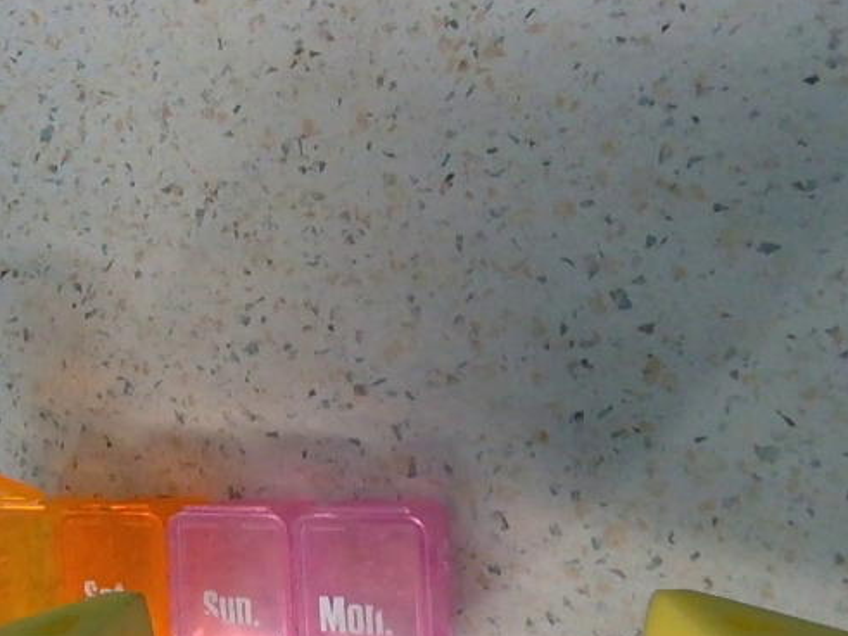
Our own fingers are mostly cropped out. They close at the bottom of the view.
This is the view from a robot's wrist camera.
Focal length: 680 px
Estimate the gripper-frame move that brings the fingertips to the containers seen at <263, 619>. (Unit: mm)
Left: 26 mm; down: 31 mm; forward: 31 mm

